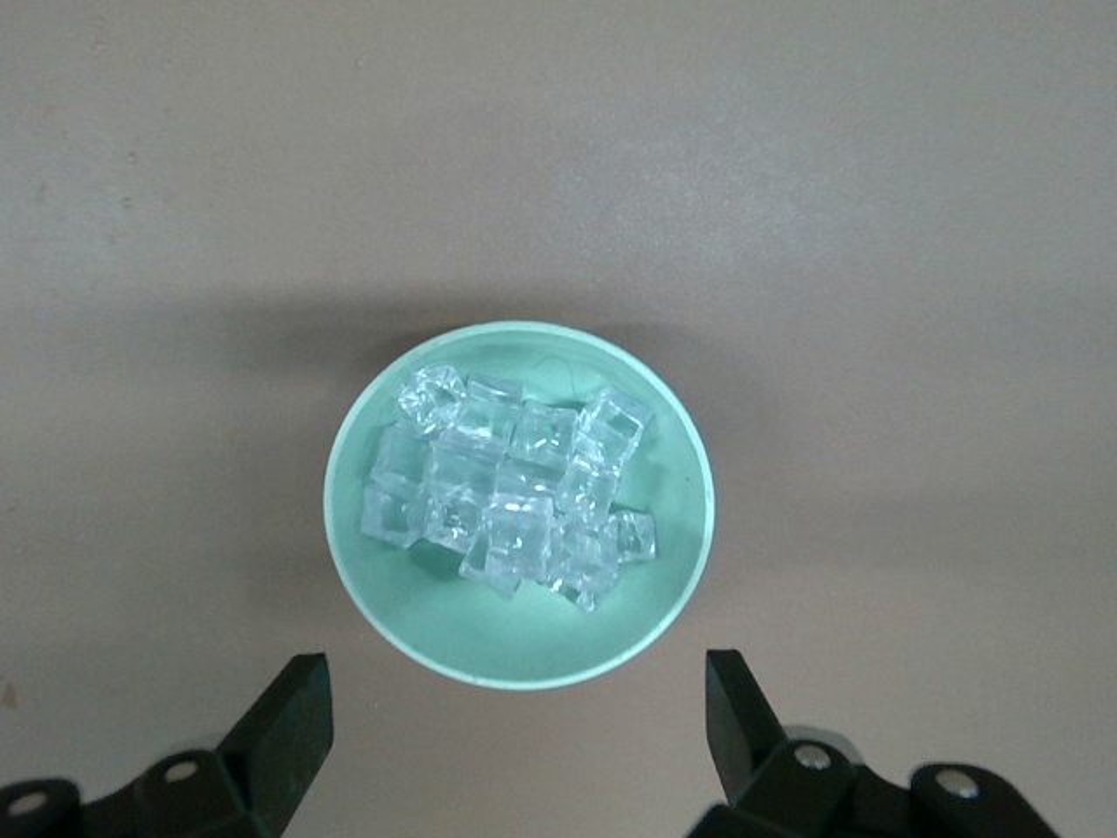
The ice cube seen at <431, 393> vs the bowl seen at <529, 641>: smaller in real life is the ice cube.
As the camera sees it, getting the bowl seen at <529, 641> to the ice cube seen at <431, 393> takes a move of 3.4 cm left, 9.7 cm up and 2.2 cm back.
